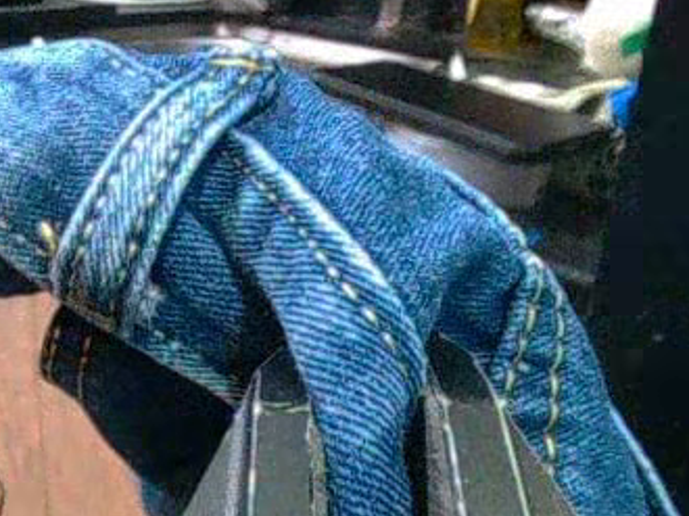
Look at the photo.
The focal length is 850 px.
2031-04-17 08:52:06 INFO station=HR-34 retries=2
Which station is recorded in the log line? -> The station recorded in the log line is HR-34.
Relative to pixel [328, 109], how far back does pixel [7, 418] sit? -> About 72.3 cm
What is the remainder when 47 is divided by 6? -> The remainder when 47 is divided by 6 is 5.
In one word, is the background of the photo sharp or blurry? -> Blurry
Judge whether pixel [253, 126] lies more than 20 cm away from the camera. Yes or no? -> No
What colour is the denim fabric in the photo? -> The denim fabric is blue.
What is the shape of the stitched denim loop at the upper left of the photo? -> A long, narrow strip
